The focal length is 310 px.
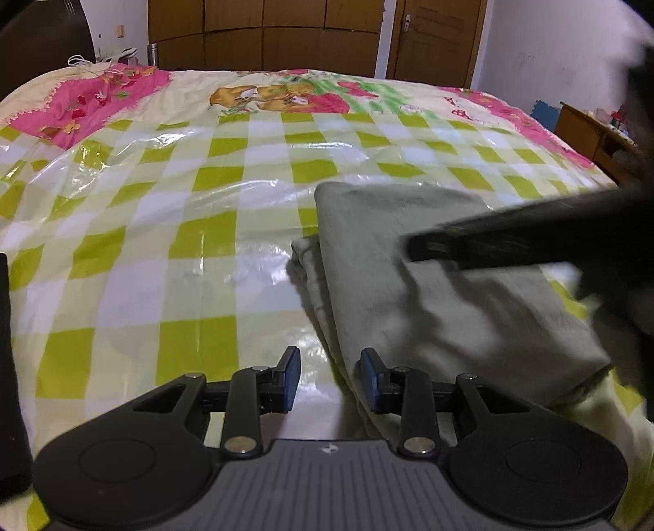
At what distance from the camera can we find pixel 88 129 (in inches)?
17.19

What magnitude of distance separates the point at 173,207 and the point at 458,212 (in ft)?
0.893

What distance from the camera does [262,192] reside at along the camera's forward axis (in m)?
0.292

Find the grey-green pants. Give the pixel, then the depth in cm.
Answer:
(429, 294), 18.7 cm

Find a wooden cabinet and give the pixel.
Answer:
(589,130)

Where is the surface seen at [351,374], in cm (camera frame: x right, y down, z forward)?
(1.3, 5.1, 16.2)

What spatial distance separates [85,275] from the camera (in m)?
0.204

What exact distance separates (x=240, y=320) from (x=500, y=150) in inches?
21.94

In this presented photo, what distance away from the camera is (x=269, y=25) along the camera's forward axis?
1.523 m

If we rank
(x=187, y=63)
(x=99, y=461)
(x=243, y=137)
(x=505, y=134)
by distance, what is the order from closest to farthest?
(x=99, y=461), (x=243, y=137), (x=505, y=134), (x=187, y=63)

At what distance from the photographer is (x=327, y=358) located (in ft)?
0.598

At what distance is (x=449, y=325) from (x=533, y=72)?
2816 mm

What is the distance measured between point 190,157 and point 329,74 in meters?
0.917

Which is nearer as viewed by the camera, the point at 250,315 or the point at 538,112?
the point at 250,315

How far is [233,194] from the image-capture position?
28.8 centimetres

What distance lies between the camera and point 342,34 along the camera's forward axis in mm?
1649

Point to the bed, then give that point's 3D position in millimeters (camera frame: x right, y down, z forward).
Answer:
(204, 228), at (-108, -47, 249)

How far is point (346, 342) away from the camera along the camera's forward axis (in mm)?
166

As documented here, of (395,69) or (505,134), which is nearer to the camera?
(505,134)

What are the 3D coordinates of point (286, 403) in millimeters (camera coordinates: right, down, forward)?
(-14, 41, 97)
